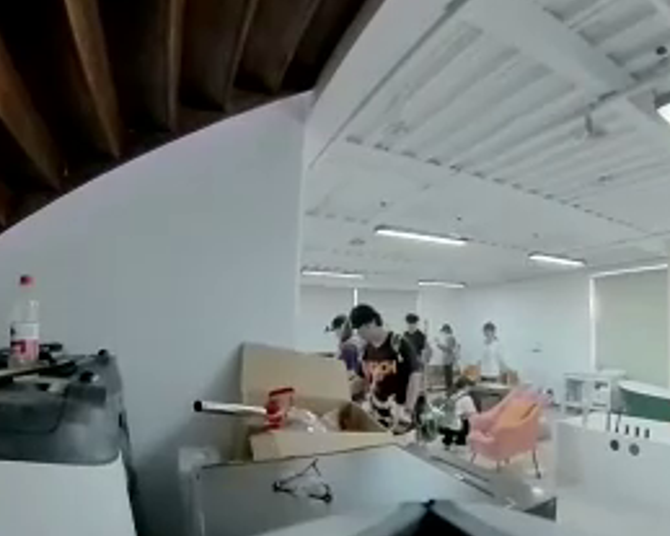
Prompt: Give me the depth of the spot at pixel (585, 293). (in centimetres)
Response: Depth: 554.2 cm.

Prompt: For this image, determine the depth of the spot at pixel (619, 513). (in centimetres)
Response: Estimated at 226.4 cm.

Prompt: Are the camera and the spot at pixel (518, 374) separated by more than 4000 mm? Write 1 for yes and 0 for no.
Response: 1

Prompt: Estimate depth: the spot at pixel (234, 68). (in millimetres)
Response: Looks like 1634 mm.

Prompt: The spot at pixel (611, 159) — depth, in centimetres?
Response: About 270.4 cm from the camera.

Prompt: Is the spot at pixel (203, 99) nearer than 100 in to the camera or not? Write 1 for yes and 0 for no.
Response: 1

